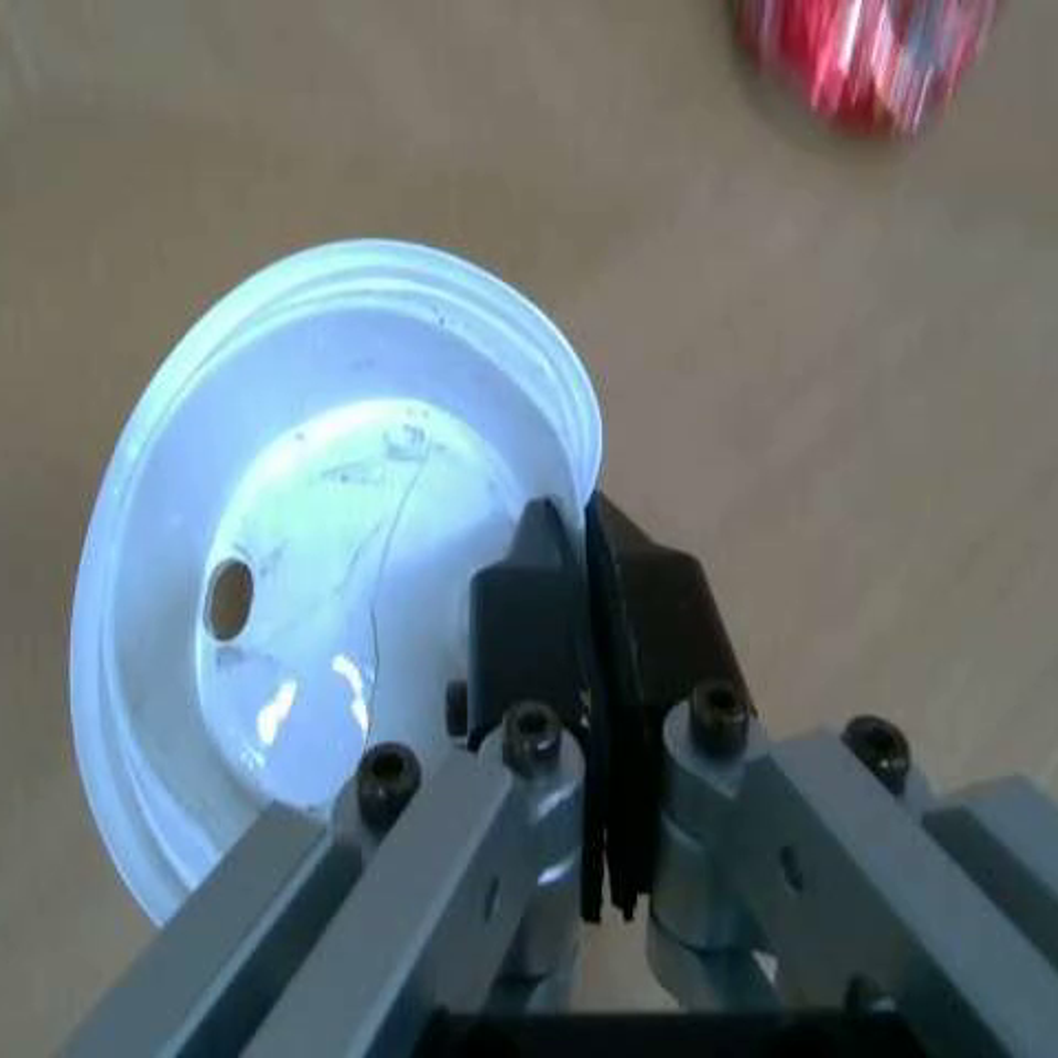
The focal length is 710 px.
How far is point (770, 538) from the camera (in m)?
0.194
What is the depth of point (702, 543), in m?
0.193
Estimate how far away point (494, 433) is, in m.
0.151
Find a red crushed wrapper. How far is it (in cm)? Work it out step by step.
Pixel: (865, 45)
Edge pixels: (754, 68), (968, 68)
Span in the image = 968 - 754 = 214 px
Real span ≈ 6.3 cm
Distance from the camera = focal length × real span / span in the image = 710 × 6.3 / 214 = 20.9 cm
